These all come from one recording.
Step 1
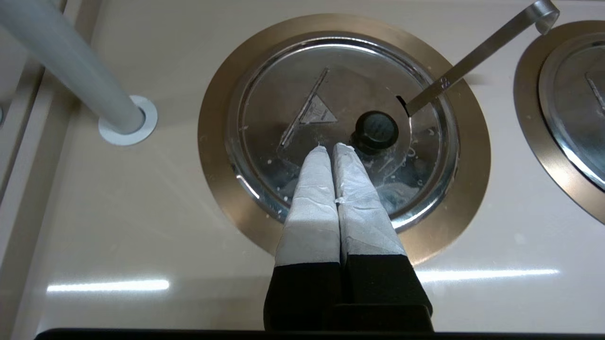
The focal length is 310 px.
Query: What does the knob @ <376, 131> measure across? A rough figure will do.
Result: 5 cm
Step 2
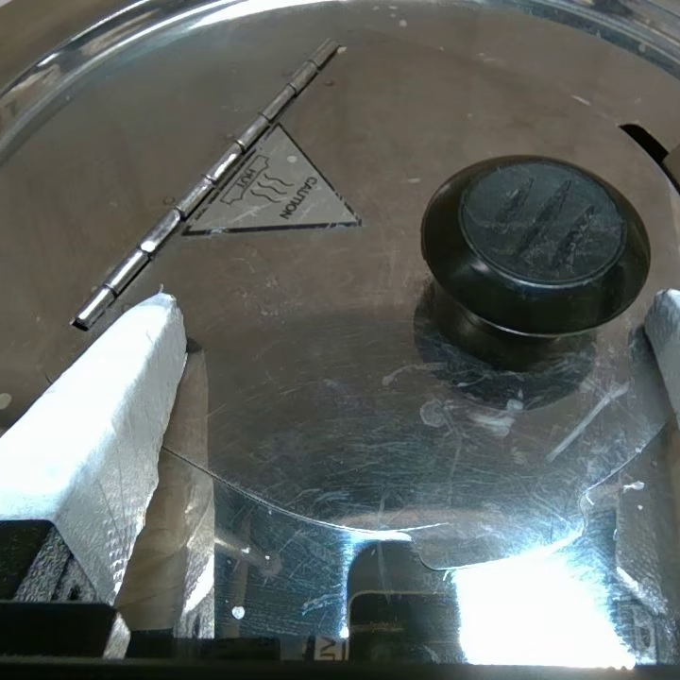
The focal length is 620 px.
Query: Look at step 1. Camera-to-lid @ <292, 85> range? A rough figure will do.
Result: 35 cm
